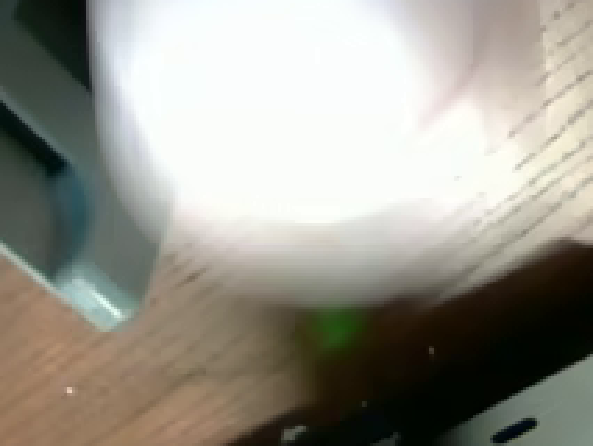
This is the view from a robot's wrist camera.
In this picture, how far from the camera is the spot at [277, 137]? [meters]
0.120
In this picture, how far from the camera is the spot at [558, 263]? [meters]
0.279
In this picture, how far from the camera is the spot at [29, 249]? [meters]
0.154
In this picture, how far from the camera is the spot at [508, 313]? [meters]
0.292
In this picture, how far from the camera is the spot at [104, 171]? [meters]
0.171
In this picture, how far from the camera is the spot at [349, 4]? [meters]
0.111
